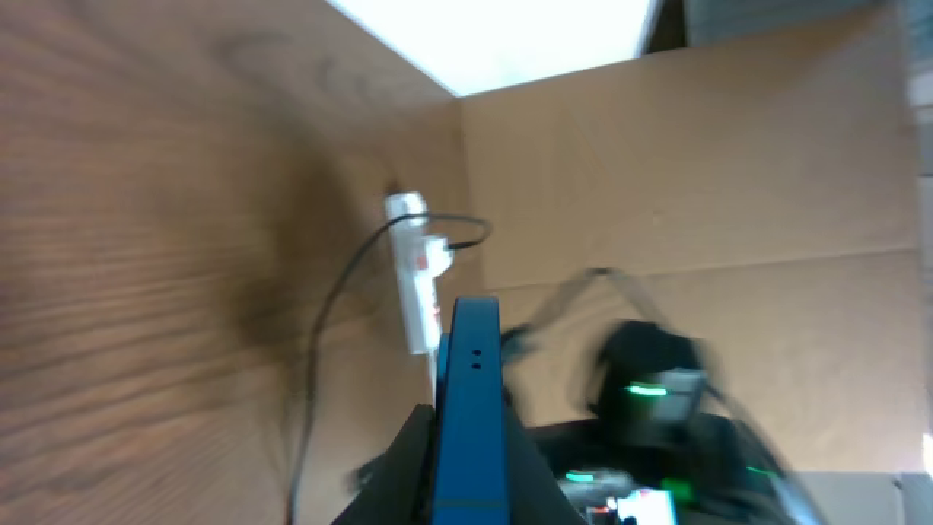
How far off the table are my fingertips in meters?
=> 0.215
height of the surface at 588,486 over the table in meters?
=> 0.224
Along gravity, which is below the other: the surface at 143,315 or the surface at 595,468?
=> surface at 143,315
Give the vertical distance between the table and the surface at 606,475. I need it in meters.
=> 0.236
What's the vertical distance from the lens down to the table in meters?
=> 0.244
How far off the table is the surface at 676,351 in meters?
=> 0.287
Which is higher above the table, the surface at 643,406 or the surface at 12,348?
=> surface at 643,406
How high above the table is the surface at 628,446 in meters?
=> 0.251
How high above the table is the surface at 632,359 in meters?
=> 0.259
